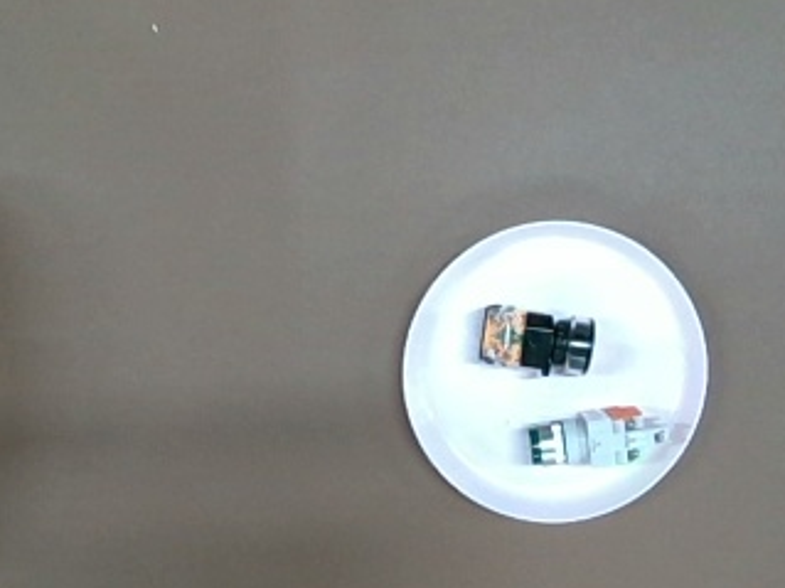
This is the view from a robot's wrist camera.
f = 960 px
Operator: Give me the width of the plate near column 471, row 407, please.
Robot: 187 millimeters
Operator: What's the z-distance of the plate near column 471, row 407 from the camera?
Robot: 599 millimeters
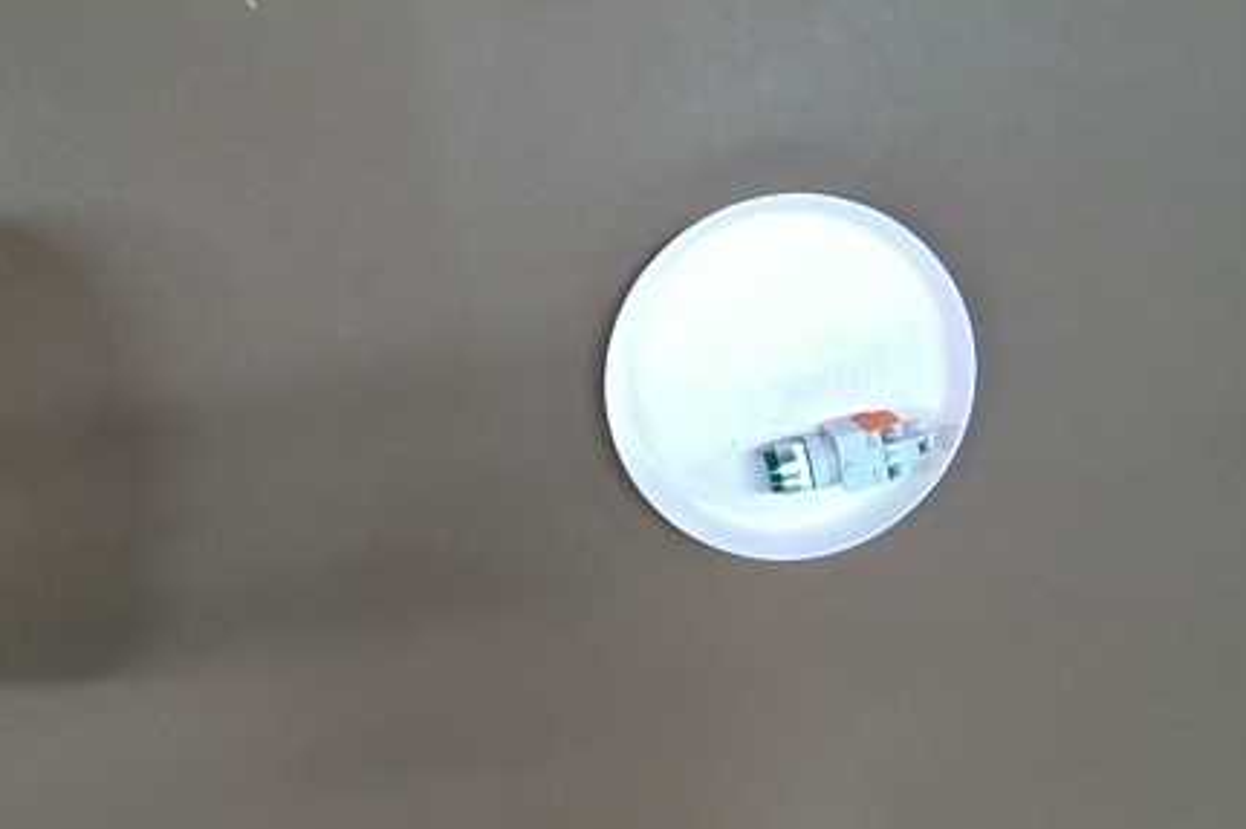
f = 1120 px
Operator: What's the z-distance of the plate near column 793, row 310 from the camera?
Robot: 564 millimeters
